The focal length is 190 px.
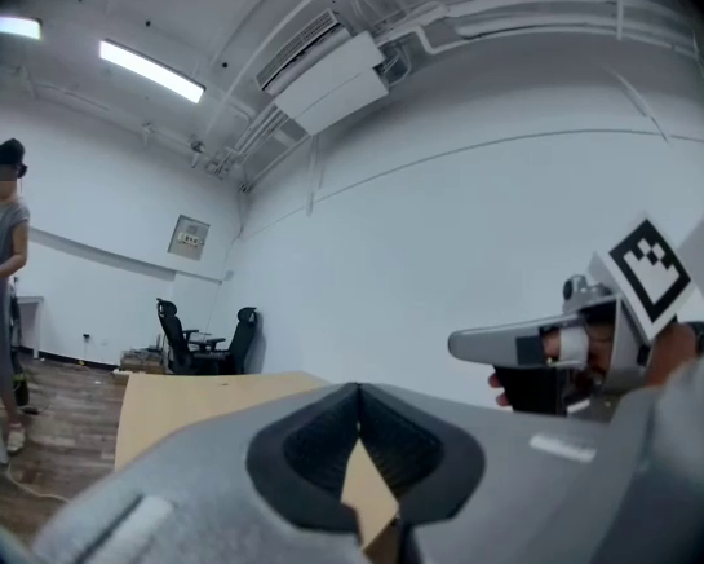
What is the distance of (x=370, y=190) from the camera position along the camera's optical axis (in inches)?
49.60

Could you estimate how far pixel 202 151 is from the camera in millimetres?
1704

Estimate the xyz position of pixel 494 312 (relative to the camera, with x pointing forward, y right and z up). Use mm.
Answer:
(679, 569, -117)

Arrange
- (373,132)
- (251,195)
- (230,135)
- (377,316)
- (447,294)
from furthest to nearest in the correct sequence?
(251,195) > (230,135) > (373,132) > (377,316) > (447,294)

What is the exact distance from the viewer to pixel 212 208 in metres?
2.377

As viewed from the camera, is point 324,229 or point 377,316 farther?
point 324,229

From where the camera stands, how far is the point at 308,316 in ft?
4.382

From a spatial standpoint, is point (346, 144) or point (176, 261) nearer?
point (346, 144)

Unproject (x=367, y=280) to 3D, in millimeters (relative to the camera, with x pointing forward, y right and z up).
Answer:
(1104, 88, 11)

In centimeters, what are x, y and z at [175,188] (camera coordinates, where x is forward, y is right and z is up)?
(194.5, -237.8, 130.1)

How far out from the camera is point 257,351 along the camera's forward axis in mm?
1656

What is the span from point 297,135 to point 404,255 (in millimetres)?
2083

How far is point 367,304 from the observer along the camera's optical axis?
3.488 ft

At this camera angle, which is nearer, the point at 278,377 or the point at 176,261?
the point at 278,377

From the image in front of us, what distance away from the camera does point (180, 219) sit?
80.40 inches

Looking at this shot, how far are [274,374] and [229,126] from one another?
9.065ft

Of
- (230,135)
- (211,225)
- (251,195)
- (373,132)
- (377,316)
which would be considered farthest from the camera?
(251,195)

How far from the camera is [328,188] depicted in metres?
1.546

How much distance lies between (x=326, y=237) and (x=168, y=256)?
223.3cm

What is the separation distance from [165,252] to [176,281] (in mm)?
396

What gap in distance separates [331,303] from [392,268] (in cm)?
45.1

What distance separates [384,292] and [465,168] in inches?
31.62

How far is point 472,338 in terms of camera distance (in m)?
0.137
